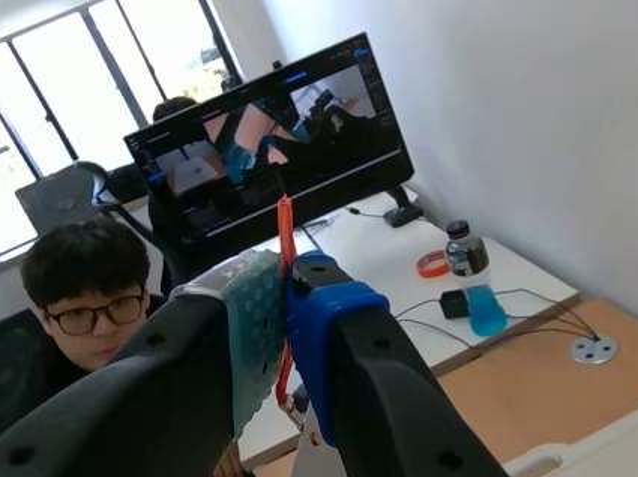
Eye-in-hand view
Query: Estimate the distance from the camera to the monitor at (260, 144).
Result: ~1428 millimetres
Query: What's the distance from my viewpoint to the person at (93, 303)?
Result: ~964 millimetres
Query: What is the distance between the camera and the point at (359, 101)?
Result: ~1426 millimetres
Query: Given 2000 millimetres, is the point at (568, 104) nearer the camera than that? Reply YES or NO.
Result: YES
